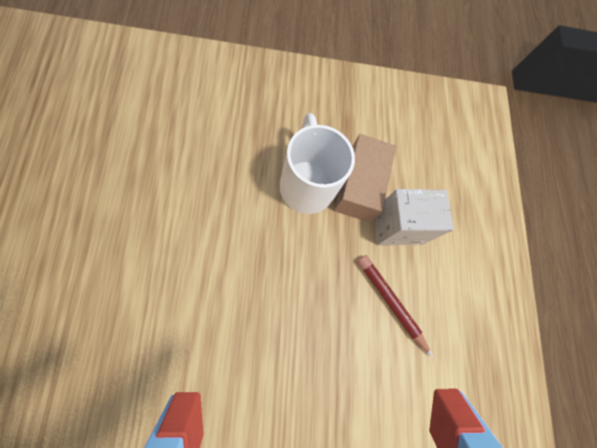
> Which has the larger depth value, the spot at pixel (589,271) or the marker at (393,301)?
The spot at pixel (589,271) is the farther one.
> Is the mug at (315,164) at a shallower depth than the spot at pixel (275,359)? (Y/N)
N
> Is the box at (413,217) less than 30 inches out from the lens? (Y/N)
Y
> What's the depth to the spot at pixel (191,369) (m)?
Close to 0.402 metres.
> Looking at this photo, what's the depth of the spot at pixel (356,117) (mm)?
Approximately 532 millimetres.
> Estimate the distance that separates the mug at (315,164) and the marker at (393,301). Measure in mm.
approx 212 millimetres
